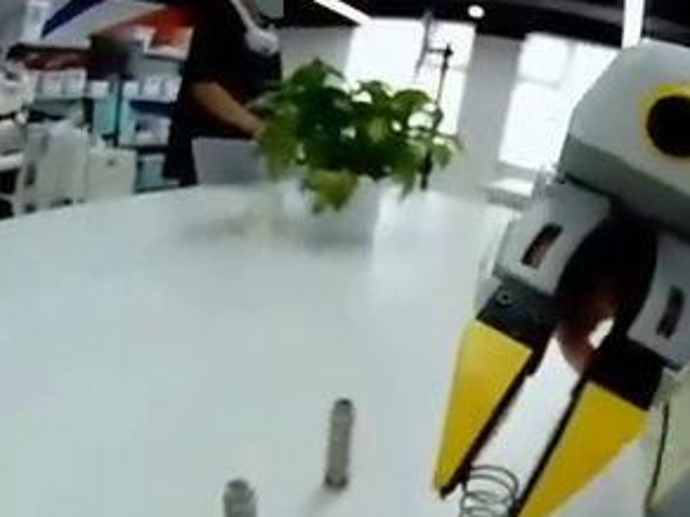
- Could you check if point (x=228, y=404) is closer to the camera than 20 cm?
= no
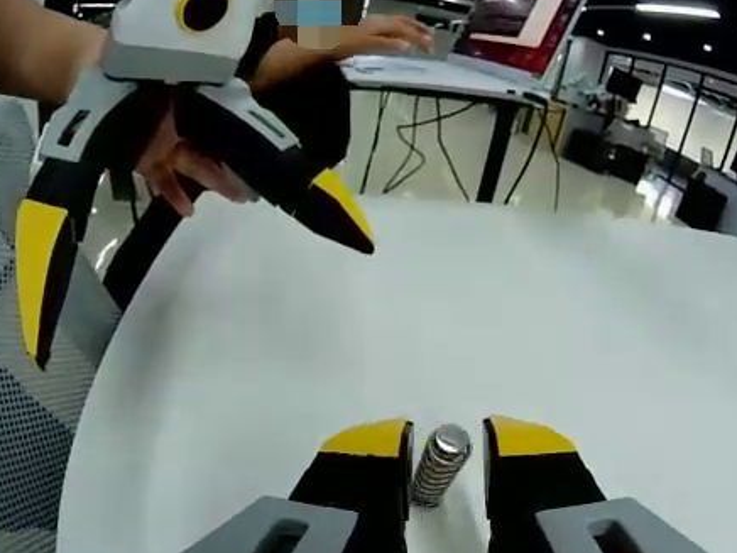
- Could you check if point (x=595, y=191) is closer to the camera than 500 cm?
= yes
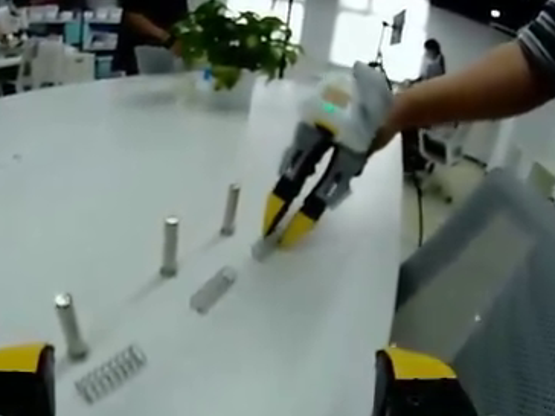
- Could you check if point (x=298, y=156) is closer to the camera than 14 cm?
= no
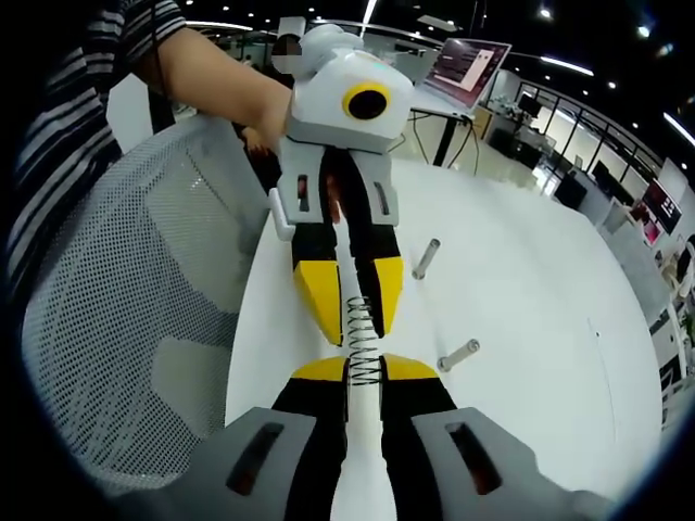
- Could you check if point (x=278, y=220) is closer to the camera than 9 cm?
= no
